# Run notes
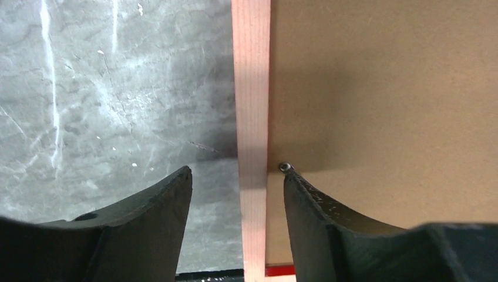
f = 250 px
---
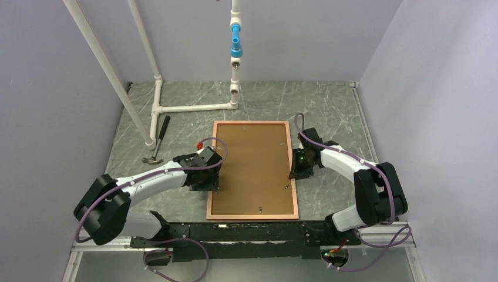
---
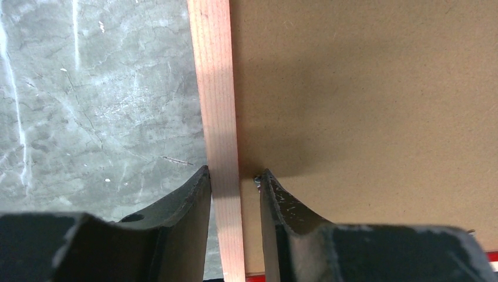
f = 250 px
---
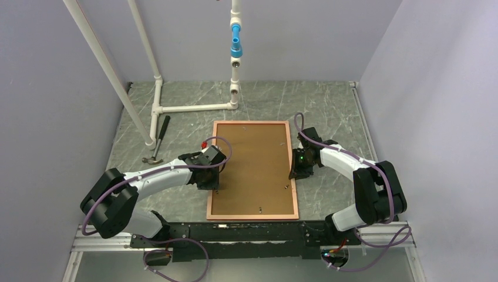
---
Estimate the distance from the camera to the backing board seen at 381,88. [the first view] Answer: Roughly 5.5 in from the viewpoint.
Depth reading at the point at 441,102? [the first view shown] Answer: 5.7 in, roughly.
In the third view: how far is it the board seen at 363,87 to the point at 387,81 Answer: About 0.5 in, straight-line.
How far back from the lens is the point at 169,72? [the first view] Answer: The point at 169,72 sits about 5.2 in away.
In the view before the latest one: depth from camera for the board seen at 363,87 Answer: I'd estimate 5.3 in.
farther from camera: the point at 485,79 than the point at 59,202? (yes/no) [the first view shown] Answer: No.
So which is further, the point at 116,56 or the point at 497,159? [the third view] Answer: The point at 497,159 is more distant.
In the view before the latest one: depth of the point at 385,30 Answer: I'd estimate 4.8 in.
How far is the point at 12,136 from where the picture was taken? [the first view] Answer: It's about 5.7 in away.
